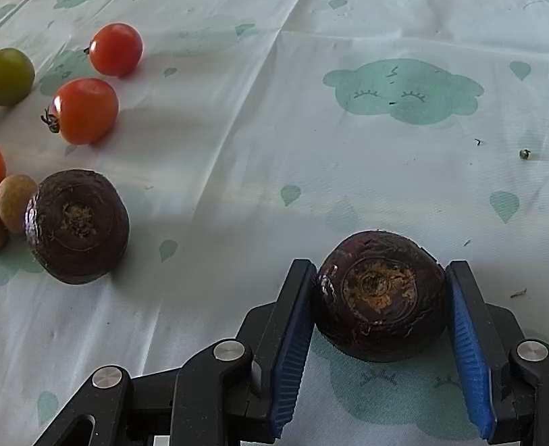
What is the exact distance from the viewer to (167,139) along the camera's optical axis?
182 millimetres

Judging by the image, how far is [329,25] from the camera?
210 millimetres

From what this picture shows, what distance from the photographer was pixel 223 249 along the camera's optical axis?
0.146m

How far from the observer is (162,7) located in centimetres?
26.2

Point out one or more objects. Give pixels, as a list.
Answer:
- green tomato (9, 75)

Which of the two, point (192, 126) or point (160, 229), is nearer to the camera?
point (160, 229)

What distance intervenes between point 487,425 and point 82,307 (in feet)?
0.449

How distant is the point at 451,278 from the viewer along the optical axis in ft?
0.342

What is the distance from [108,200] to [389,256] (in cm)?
9.8

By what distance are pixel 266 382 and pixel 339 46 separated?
173 mm

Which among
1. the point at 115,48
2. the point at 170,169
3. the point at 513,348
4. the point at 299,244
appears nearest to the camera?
the point at 513,348

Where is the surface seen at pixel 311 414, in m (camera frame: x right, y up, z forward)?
(0.008, -0.055, 0.111)

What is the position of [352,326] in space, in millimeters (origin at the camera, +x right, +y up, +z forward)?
(19, -27, 104)

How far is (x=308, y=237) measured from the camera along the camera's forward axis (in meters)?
0.142

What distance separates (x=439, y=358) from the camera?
4.37 inches

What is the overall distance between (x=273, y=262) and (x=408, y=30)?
0.483 feet

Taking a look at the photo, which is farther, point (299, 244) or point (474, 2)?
point (474, 2)

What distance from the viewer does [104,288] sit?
147mm
